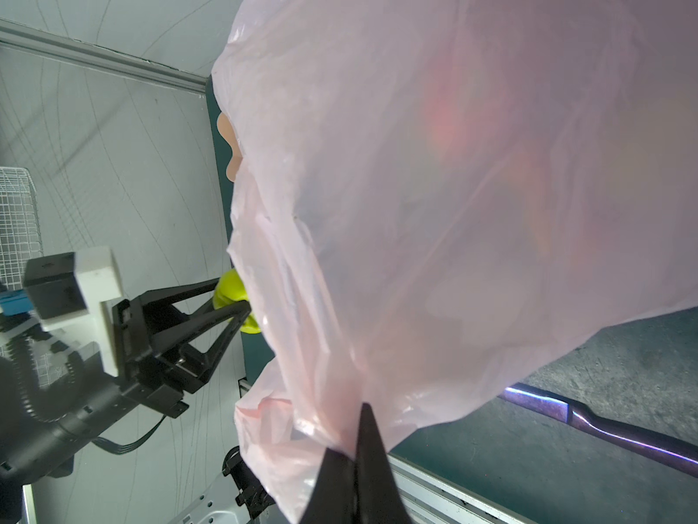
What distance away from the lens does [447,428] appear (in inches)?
14.34

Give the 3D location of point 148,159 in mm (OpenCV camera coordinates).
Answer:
(-459, -221, 670)

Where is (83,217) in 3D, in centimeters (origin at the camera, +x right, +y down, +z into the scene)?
(-53.2, -8.4, 58.9)

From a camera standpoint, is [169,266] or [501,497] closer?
[501,497]

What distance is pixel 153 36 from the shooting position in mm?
609

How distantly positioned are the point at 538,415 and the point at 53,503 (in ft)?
2.542

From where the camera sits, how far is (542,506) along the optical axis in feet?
0.966

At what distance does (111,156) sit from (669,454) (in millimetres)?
922

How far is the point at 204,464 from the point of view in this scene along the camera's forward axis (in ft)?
2.275

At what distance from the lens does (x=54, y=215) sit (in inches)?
22.13

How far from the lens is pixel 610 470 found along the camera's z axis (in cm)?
25.0

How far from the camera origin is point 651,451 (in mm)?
229

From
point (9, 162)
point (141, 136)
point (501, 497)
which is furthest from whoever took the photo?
point (141, 136)

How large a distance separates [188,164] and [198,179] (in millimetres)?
40

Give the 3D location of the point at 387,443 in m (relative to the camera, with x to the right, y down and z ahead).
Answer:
(0.012, 0.052, 0.091)

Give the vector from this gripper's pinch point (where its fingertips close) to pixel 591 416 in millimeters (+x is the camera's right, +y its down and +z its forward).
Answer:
(210, 78, 160)

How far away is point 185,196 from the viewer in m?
0.716

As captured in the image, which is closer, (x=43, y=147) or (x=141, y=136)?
(x=43, y=147)

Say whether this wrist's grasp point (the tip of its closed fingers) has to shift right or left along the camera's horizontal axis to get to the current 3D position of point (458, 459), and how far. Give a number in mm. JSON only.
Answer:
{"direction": "right", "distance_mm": 131}

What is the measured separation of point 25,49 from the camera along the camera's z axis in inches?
21.45

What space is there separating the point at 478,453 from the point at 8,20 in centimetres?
97.6

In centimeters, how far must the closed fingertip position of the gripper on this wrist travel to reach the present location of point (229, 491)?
46.2

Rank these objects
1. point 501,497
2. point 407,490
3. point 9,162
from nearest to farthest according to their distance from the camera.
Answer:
point 501,497
point 407,490
point 9,162

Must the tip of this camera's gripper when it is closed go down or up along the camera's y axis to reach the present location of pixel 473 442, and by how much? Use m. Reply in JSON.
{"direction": "down", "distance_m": 0.146}

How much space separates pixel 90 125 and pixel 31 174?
0.450ft

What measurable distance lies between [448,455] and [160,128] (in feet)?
2.741

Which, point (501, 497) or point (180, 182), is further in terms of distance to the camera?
point (180, 182)
